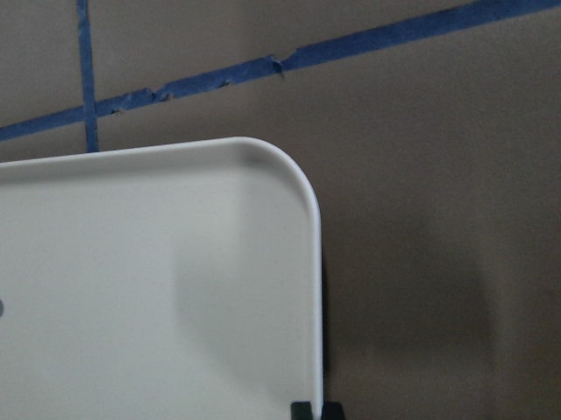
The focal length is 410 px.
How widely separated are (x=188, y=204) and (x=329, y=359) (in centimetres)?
10.2

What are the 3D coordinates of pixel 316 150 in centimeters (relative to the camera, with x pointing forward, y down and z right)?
(19.2, -2.8, 1.6)

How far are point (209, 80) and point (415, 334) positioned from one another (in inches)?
6.36

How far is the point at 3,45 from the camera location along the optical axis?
0.29 meters

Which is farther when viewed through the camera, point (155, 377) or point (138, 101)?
point (138, 101)

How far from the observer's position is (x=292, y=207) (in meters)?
0.19

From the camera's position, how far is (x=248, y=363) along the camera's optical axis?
0.19m

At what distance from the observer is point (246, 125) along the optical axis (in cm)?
20.7

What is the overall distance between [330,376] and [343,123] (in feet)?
0.39

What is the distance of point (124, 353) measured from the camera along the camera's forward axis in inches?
8.43

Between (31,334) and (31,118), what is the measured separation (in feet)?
0.47

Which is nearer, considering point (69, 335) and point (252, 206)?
point (252, 206)

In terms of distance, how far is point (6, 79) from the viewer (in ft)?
0.94

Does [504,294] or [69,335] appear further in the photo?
[69,335]

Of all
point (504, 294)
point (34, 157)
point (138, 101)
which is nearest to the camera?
point (504, 294)

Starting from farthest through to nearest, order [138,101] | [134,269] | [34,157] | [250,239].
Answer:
1. [34,157]
2. [138,101]
3. [134,269]
4. [250,239]

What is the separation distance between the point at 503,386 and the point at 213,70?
19.9cm

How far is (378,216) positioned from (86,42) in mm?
211

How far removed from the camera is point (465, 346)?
6.54 inches

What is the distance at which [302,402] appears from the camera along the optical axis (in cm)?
16.0

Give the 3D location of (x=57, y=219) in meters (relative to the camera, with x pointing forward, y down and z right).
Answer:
(0.233, 0.006, -0.129)

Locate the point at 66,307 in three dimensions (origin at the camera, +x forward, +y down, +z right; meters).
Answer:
(0.228, 0.056, -0.121)

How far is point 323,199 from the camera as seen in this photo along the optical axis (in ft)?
0.62
